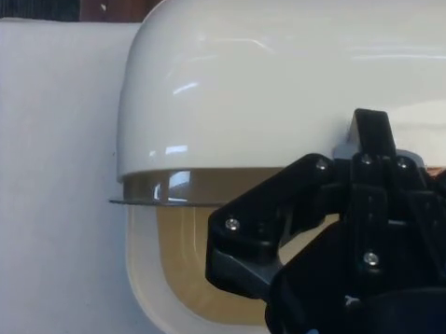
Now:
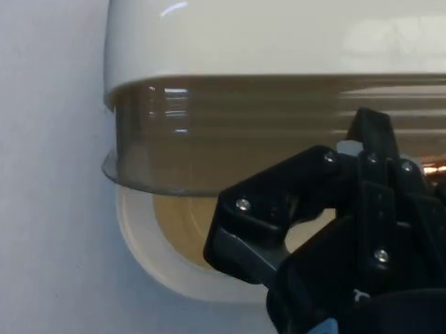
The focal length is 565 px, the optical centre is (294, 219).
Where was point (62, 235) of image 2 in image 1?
[69, 268]
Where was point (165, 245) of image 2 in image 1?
[170, 296]
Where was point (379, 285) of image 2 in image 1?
moved
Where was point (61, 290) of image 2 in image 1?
[67, 321]
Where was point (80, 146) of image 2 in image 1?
[88, 183]
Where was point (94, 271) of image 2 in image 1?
[100, 304]
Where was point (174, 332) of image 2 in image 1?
out of view
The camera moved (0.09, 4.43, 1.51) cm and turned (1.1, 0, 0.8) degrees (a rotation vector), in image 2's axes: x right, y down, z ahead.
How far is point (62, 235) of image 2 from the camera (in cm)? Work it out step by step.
Same point in image 1: (69, 268)
Lens distortion: small
Corrected for the turn = (69, 268) rotated by (-1.1, 0, -0.8) degrees = (69, 282)
Parallax in y = 282 - 235 = 47 px
Pixels from centre = 282 - 219 = 63 px
Depth = (focal length · move down - pixels from centre · move ahead) / parallax = (565 · 4.43 - 63 · 1.51) / 47 = (2502.95 - 95.13) / 47 = 2407.82 / 47 = 51.2 cm
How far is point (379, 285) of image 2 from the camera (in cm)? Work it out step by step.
Same point in image 1: it moved, so can't triangulate
Estimated depth ≈ 13.4 cm
